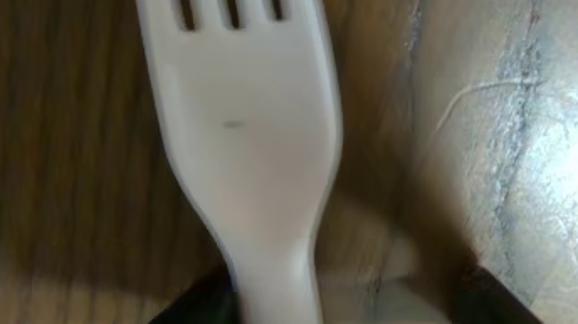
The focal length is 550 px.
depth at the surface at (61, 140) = 9.2 centimeters.
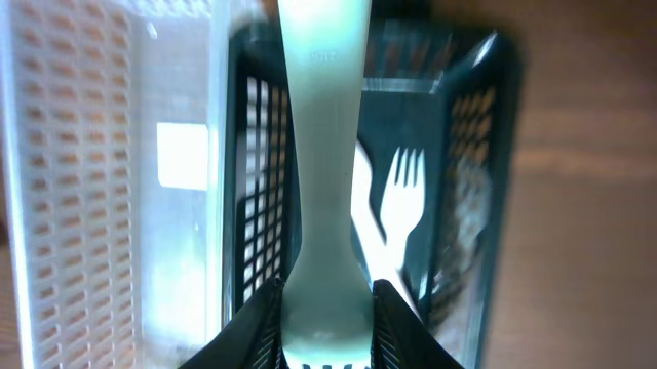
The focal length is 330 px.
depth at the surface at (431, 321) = 24.0 centimeters.
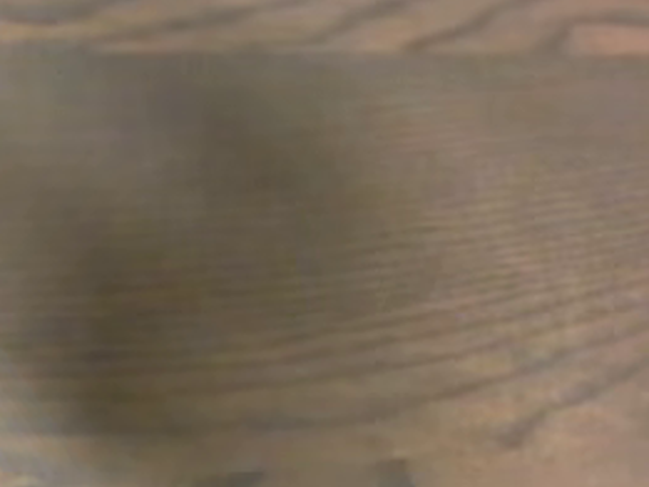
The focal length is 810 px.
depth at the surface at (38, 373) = 28.0 centimeters.
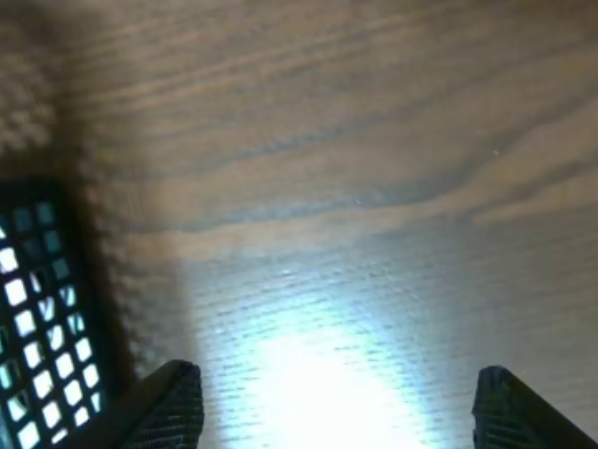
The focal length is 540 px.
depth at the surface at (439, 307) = 23.0 centimeters.
